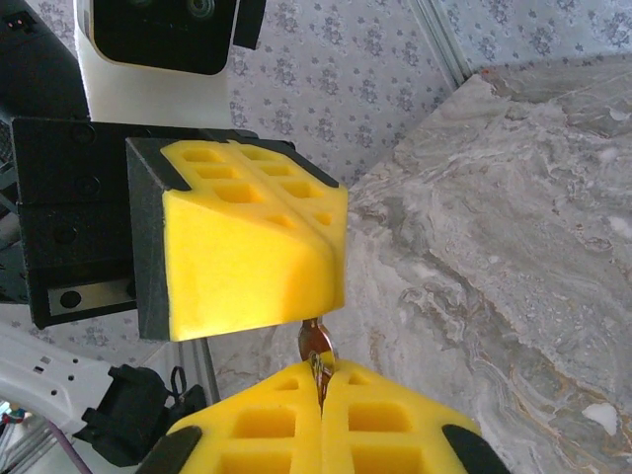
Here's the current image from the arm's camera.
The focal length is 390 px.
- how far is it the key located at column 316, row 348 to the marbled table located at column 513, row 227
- It's about 0.409 m.
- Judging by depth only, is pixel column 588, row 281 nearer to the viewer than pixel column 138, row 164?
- No
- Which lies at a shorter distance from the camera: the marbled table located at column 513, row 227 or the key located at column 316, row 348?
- That's the key.
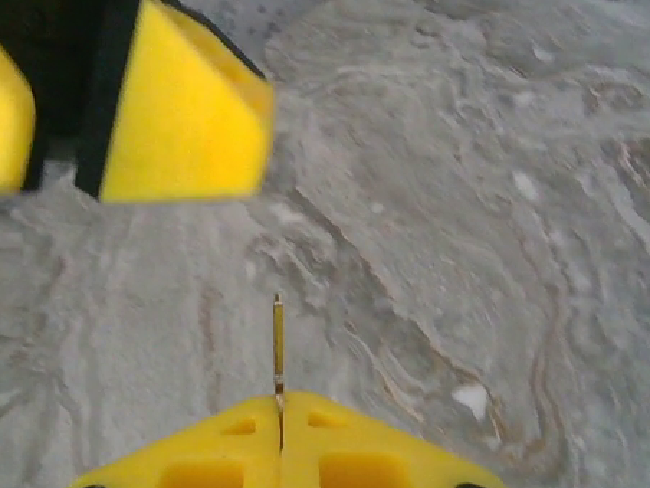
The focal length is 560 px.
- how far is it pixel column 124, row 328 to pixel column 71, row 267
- It's about 0.120 m.
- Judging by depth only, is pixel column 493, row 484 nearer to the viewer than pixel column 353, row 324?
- Yes
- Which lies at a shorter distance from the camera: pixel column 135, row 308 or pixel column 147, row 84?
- That's pixel column 147, row 84.
